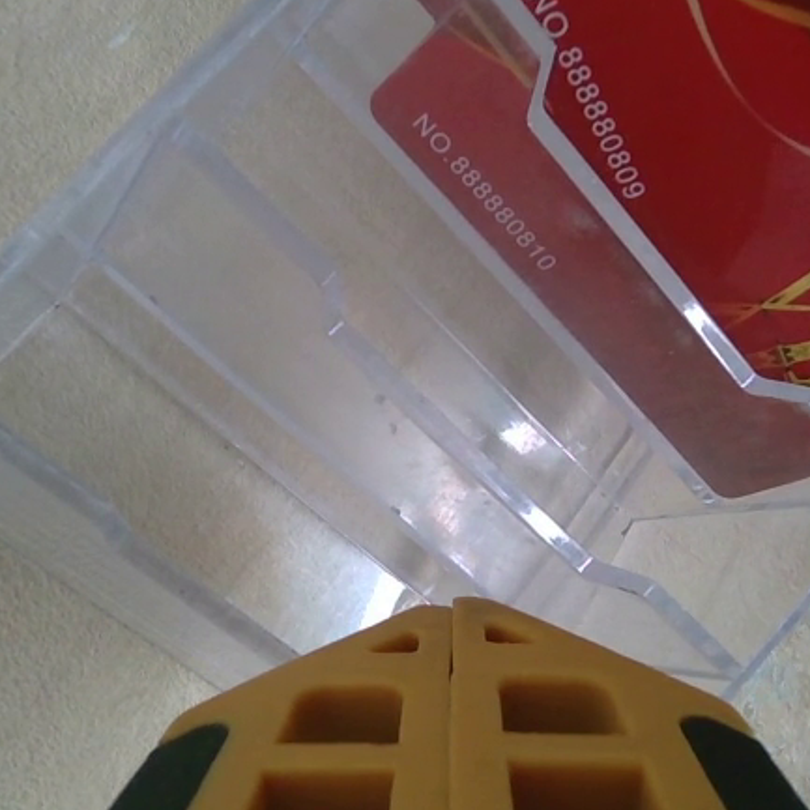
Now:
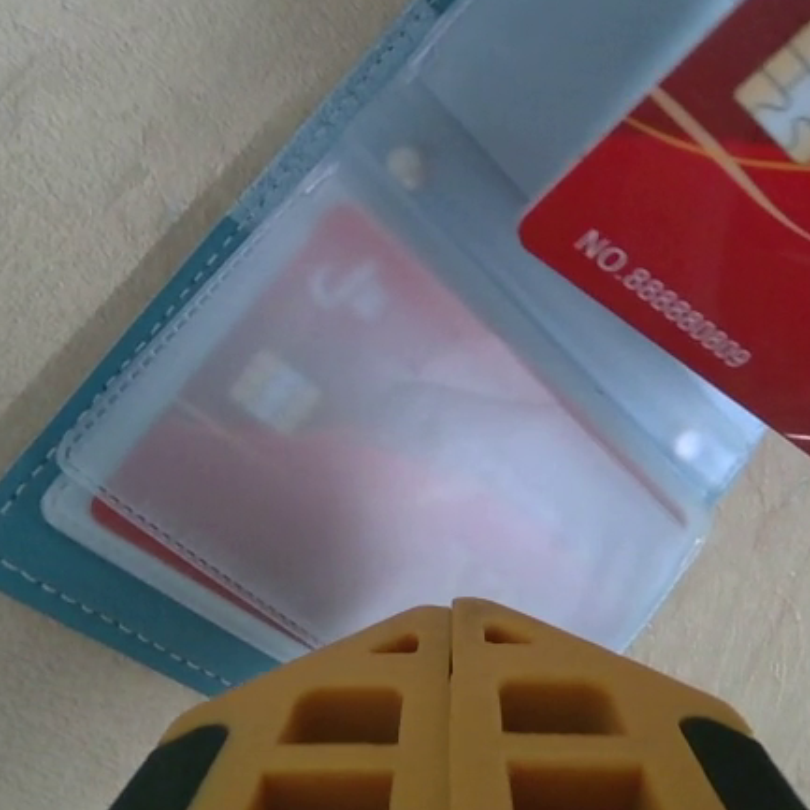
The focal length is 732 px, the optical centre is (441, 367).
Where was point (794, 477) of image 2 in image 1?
out of view
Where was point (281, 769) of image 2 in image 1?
on the gripper
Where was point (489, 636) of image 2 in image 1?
on the gripper
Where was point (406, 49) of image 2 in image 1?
out of view
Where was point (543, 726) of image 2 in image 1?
on the gripper
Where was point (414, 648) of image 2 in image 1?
on the gripper
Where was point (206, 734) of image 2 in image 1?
on the gripper
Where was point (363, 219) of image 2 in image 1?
out of view
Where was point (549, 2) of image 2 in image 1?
out of view
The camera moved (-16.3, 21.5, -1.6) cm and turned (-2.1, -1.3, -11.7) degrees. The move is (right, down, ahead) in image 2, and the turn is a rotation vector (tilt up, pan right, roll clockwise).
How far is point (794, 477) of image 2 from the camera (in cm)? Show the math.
In image 1: out of view, so can't triangulate
Depth ≈ 15.5 cm
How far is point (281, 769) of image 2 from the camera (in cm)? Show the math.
In image 1: it moves with the camera, so can't triangulate
Depth ≈ 5.9 cm
